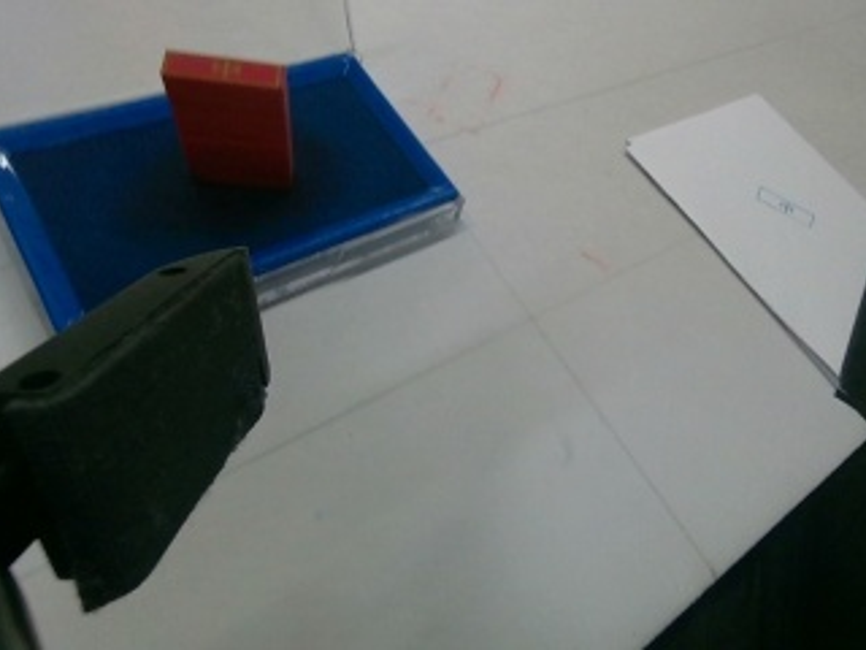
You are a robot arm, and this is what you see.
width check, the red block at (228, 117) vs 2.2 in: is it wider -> No.
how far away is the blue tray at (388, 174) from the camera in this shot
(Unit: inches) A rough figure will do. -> 9 in.
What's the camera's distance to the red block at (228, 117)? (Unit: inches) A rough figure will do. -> 7 in.
